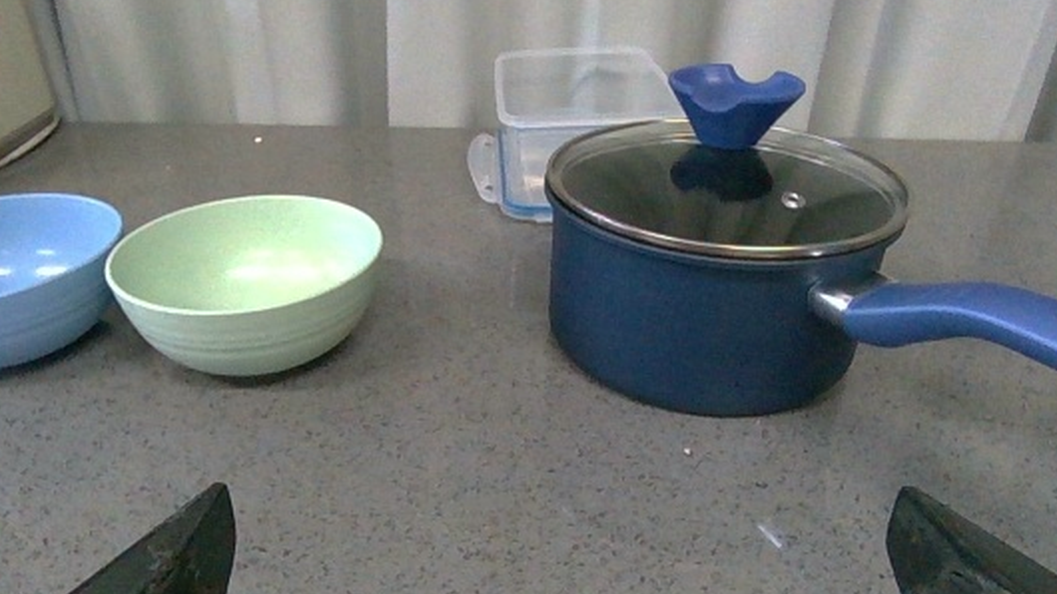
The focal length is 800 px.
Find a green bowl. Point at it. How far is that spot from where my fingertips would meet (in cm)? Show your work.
Where the fingertips would meet: at (543, 506), depth ~ 10.0 cm
Green bowl: at (248, 284), depth ~ 44.8 cm
Ahead = object depth - fingertip depth = 44.8 - 10.0 = 34.8 cm
Right of the fingertips ~ -13.9 cm
Down from the fingertips ~ -4.8 cm
Straight-line distance = sqrt(ahead**2 + right**2 + down**2) = sqrt(34.8**2 + (-13.9)**2 + (-4.8)**2) = 37.8 cm
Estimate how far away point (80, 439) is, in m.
0.352
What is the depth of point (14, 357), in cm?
37.8
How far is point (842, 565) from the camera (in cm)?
28.7
